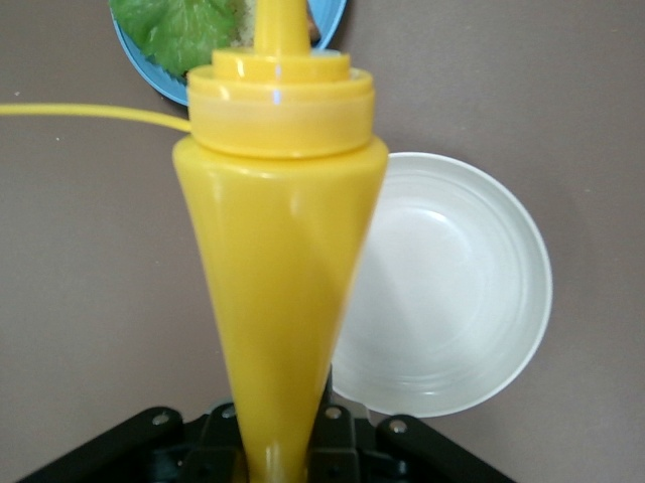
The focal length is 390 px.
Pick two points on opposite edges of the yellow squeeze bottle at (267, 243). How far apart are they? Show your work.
Actual span ~ 4.4 cm
Endpoints: (202, 258), (368, 222)
Apparent span = sqrt((368 - 202)**2 + (258 - 222)**2) = 170 px
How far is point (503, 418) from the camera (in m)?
0.304
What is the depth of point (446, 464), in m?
0.094
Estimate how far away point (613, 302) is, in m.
0.279
